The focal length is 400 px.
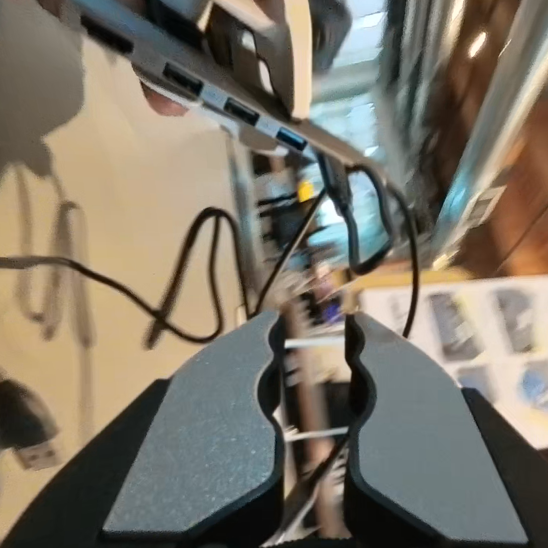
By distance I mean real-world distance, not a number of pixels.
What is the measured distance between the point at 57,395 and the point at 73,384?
11mm

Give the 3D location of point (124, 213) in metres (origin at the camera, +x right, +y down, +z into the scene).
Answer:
(-0.096, -0.034, 0.287)

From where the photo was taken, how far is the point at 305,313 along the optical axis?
85.62 inches

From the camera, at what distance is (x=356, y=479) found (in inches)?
2.59

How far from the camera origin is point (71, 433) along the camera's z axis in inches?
7.04

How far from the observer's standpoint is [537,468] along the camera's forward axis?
66mm

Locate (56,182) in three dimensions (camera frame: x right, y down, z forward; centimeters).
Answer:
(-10.5, -4.1, 22.1)

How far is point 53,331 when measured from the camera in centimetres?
18.8

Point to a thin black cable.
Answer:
[100,278]

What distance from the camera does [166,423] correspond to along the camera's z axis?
81 mm

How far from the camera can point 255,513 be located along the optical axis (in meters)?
0.06

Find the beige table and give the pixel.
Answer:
(146, 224)

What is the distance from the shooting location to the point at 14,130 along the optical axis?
0.20 meters
